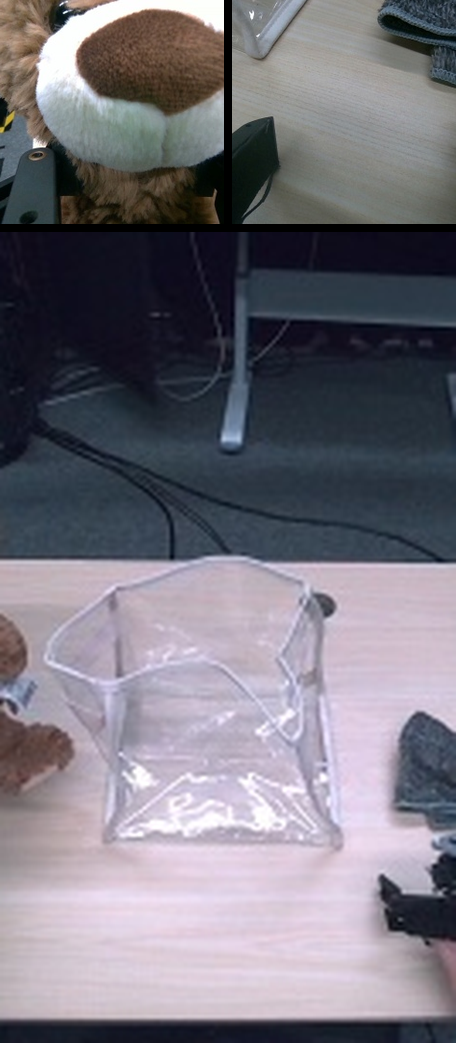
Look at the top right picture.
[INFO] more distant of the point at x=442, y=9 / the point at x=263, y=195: the point at x=442, y=9
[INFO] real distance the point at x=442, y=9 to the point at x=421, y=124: 6.7 cm
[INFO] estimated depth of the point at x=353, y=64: 12.6 cm
